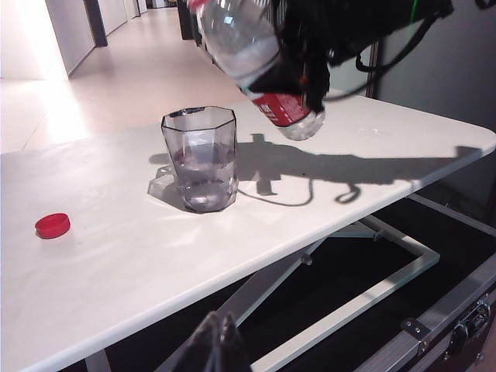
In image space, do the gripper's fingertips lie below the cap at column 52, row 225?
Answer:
Yes.
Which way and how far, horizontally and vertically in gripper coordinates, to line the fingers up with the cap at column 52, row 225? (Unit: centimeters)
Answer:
20.8 centimeters left, 13.9 centimeters down.
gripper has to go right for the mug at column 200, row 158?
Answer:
No.
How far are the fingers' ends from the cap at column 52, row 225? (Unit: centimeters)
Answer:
Approximately 34.9 centimeters.
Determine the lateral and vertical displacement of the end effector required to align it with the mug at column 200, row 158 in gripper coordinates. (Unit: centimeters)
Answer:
5.1 centimeters left, 7.4 centimeters down.
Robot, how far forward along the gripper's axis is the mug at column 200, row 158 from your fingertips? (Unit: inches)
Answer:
Approximately 10.7 inches.
